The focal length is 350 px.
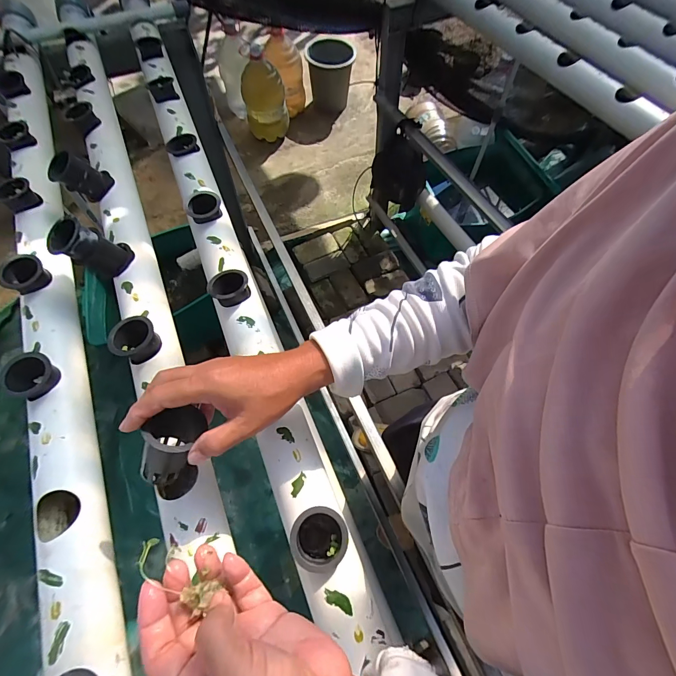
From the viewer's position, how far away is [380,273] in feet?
5.496

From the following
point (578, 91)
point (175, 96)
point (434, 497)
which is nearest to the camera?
point (434, 497)

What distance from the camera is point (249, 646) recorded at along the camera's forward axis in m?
0.187

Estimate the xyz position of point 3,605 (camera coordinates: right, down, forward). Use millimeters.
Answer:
(-1083, 866, 1127)

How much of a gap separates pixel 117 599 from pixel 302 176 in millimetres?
2145

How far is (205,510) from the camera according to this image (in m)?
0.347

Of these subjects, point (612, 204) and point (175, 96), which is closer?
point (612, 204)

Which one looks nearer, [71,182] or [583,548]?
[583,548]

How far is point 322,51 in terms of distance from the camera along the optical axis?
203.6cm

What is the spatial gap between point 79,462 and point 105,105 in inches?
24.80

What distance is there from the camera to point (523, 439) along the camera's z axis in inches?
8.75

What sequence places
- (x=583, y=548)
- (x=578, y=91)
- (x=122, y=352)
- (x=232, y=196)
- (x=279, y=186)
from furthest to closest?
(x=279, y=186)
(x=232, y=196)
(x=578, y=91)
(x=122, y=352)
(x=583, y=548)

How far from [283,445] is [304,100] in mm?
2731

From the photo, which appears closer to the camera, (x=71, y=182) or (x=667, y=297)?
(x=667, y=297)

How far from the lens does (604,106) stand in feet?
2.698

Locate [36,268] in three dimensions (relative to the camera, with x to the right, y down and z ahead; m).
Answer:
(-0.391, -0.090, 0.451)

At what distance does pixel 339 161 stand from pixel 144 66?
66.00 inches

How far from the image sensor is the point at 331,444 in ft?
4.253

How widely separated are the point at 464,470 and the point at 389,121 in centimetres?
127.3

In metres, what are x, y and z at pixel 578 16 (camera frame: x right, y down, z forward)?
(0.581, -0.776, 0.840)

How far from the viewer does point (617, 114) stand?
0.824 meters

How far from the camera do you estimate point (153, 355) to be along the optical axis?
1.360 ft

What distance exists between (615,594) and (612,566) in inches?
0.46
